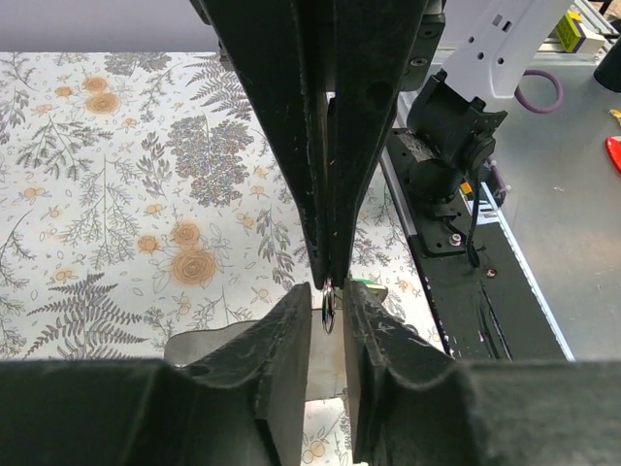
[INFO] point 287,397 distance from viewpoint: 9.0 cm
[INFO] point 578,290/point 12,58 closer to camera: point 578,290
[INFO] point 82,177 distance from viewpoint: 48.4 cm
[INFO] d(point 597,282, point 578,290): 3.1 cm
[INFO] distance between point 12,58 and point 287,397: 69.6 cm
[INFO] point 437,242 depth value: 46.7 cm
[INFO] estimated depth of point 452,224: 48.0 cm
[INFO] point 597,282 depth estimate: 46.3 cm
